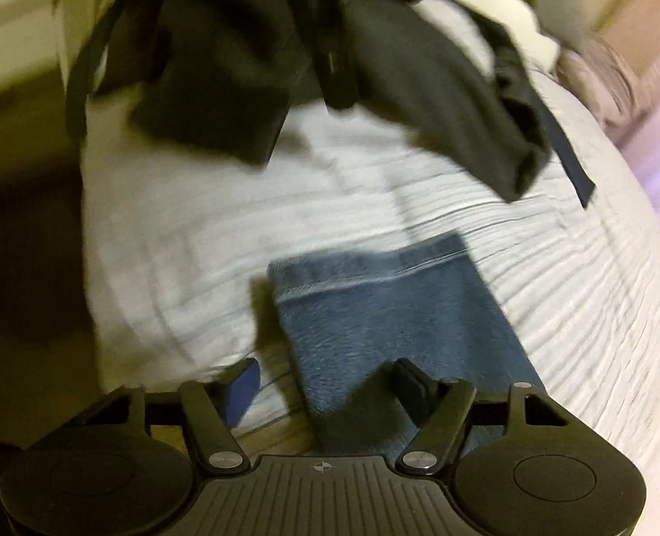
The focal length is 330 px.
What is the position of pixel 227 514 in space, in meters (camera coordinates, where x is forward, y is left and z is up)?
(0.040, 0.016, -0.039)

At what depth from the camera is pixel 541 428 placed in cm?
6.0

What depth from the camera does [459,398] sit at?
8.2cm

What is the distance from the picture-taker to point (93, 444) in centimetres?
4.9

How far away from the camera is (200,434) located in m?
0.063

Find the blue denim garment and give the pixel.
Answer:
[394, 325]

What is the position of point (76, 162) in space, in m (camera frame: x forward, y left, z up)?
(0.744, 0.770, 0.340)

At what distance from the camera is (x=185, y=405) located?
0.075 meters

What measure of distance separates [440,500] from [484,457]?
0.016 m

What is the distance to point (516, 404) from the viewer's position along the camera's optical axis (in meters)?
0.073

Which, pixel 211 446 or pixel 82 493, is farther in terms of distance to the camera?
pixel 211 446

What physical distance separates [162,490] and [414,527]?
0.043m

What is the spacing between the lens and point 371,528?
39mm

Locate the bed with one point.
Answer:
(566, 298)

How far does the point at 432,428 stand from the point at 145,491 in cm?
6.3

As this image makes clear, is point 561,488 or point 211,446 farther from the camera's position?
point 211,446

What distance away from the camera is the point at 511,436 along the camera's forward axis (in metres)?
0.059

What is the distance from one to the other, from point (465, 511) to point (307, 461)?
32 millimetres

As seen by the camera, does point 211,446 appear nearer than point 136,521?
No
